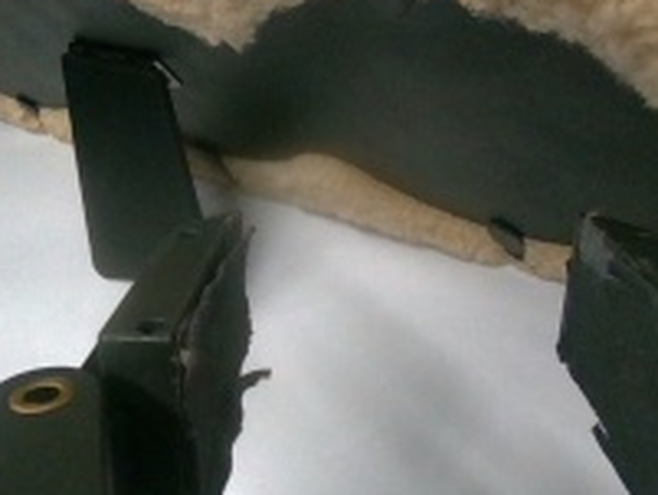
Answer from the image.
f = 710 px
From where the picture was taken, the spot at pixel (76,195) is about 9.7 inches away.
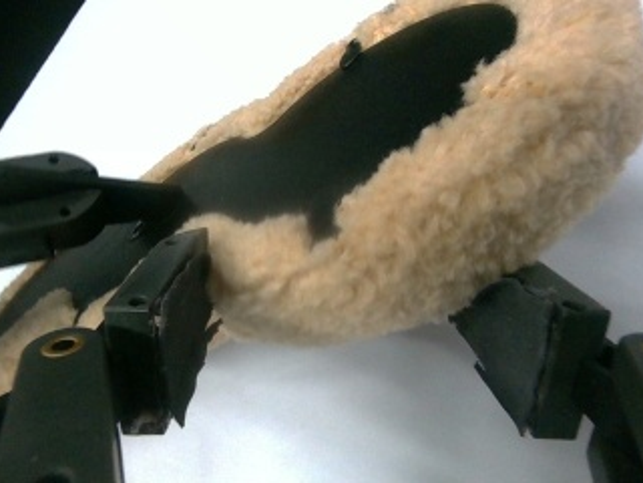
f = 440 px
From where the picture was taken, the spot at pixel (177,389) is about 2.9 inches away.
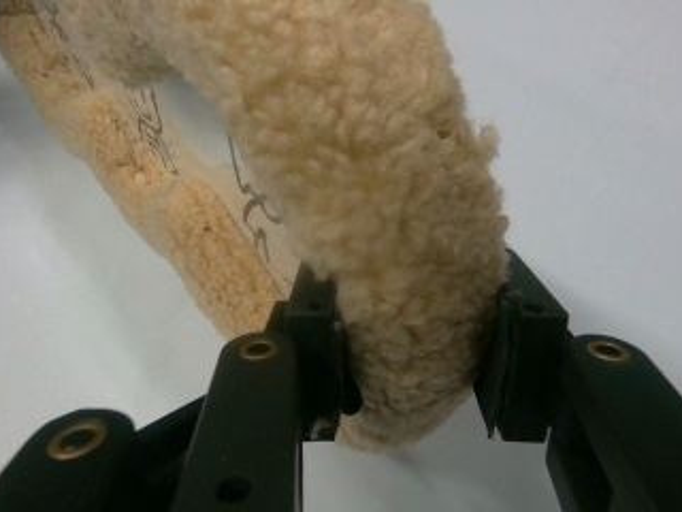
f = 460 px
From where the picture was taken, the spot at pixel (435,293) is about 3.2 inches away.
